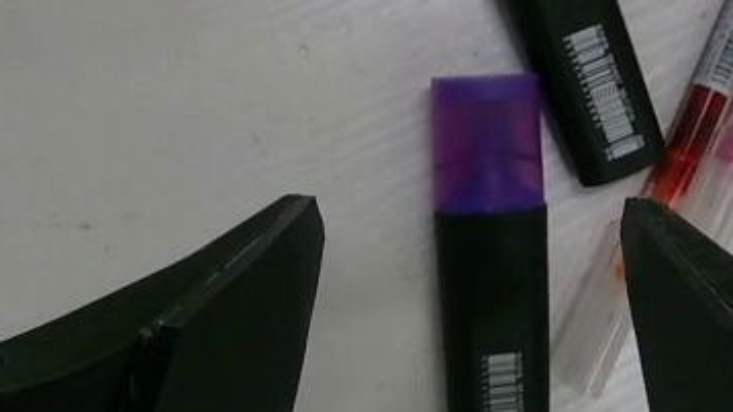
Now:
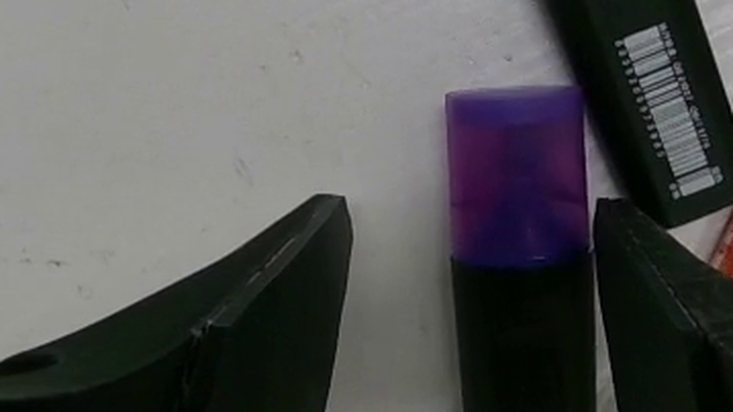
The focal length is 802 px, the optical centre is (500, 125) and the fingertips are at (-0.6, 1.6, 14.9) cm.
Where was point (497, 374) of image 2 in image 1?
[473, 302]
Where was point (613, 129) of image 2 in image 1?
[559, 106]
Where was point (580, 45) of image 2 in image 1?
[535, 41]
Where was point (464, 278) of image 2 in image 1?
[445, 224]
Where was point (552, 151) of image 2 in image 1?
[515, 124]
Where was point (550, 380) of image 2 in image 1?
[517, 306]
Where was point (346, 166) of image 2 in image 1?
[344, 139]
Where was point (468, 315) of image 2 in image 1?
[449, 255]
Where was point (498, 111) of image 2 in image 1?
[473, 92]
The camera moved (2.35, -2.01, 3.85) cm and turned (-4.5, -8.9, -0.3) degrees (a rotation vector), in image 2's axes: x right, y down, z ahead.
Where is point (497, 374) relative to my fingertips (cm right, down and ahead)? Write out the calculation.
In image 1: (473, 302)
Lens distortion: small
With the camera's turn undone = (473, 302) rotated by (4.5, 8.9, 0.3) degrees = (597, 238)
Disparity in y = 238 − 374 = -136 px
Pixels from centre = 238 − 125 = 113 px
Depth = (focal length × move down − pixels from centre × move ahead) ÷ disparity = (802 × (-2.01) − 113 × 3.85) ÷ (-136) = (-1612.02 − 435.05) ÷ (-136) = -2047.07 ÷ (-136) = 15.1 cm
Right of the camera = (x − centre x) × depth ÷ focal length = (497 − 500) × 15.1 ÷ 802 = -0.1 cm
Down from the camera = (y − centre y) × depth ÷ focal length = (374 − 125) × 15.1 ÷ 802 = 4.7 cm
Offset = (right, down, depth) − fingertips = (-0.1, 4.7, 15.1) − (-0.6, 1.6, 14.9) = (0.5, 3.1, 0.2) cm
Would the fingertips close on that exact spot? no
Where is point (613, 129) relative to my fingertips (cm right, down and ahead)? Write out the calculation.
In image 1: (559, 106)
Lens distortion: small
With the camera's turn undone = (559, 106) rotated by (4.5, 8.9, 0.3) degrees = (688, 42)
Disparity in y = 42 − 129 = -87 px
Pixels from centre = 42 − 125 = -83 px
Depth = (focal length × move down − pixels from centre × move ahead) ÷ disparity = (802 × (-2.01) − (-83) × 3.85) ÷ (-87) = (-1612.02 − (-319.55)) ÷ (-87) = -1292.47 ÷ (-87) = 14.9 cm
Right of the camera = (x − centre x) × depth ÷ focal length = (613 − 500) × 14.9 ÷ 802 = 2.1 cm
Down from the camera = (y − centre y) × depth ÷ focal length = (129 − 125) × 14.9 ÷ 802 = 0.1 cm
Offset = (right, down, depth) − fingertips = (2.1, 0.1, 14.9) − (-0.6, 1.6, 14.9) = (2.7, -1.5, 0.0) cm
Would the fingertips close on that exact spot? maybe
